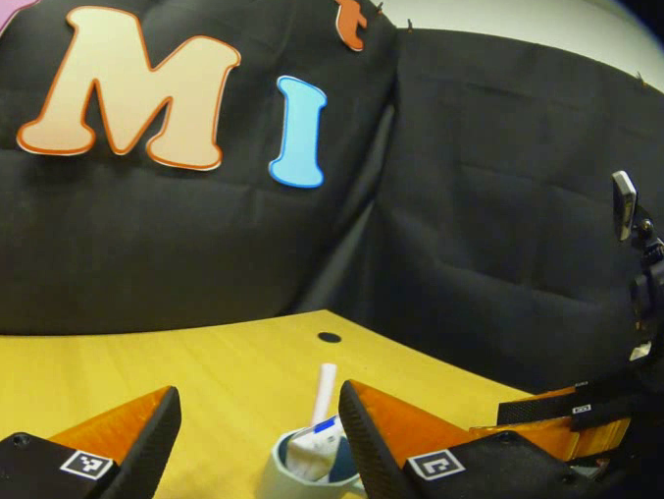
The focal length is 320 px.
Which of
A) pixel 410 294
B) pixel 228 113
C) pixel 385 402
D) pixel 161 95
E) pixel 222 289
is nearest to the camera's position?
pixel 385 402

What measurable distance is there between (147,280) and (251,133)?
0.36 m

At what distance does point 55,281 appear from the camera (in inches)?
12.96

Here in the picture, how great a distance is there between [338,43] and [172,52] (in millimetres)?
461

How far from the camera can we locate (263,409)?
363 millimetres

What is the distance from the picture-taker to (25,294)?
0.29 meters

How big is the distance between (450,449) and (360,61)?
3.036ft

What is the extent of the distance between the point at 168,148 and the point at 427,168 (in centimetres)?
68.1

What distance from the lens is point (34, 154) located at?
0.26m

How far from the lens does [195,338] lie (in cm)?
50.7

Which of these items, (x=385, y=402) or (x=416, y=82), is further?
(x=416, y=82)

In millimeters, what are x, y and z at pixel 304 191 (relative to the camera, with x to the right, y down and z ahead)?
(-58, -147, 683)

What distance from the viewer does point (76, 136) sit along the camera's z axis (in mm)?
301

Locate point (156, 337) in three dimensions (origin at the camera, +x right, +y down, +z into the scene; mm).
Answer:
(-299, 177, 464)

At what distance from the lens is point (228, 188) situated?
536 mm

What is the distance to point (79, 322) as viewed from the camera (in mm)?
373

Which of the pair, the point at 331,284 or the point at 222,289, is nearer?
the point at 222,289

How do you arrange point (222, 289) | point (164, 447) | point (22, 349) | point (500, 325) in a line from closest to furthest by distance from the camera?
1. point (164, 447)
2. point (22, 349)
3. point (222, 289)
4. point (500, 325)

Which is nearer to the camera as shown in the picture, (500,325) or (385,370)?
(385,370)

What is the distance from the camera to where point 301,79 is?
1.944ft

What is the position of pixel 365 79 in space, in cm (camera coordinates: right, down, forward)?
(11.9, -53.2, 75.8)

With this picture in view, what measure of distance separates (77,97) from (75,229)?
0.23m

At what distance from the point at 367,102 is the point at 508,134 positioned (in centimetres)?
40.7
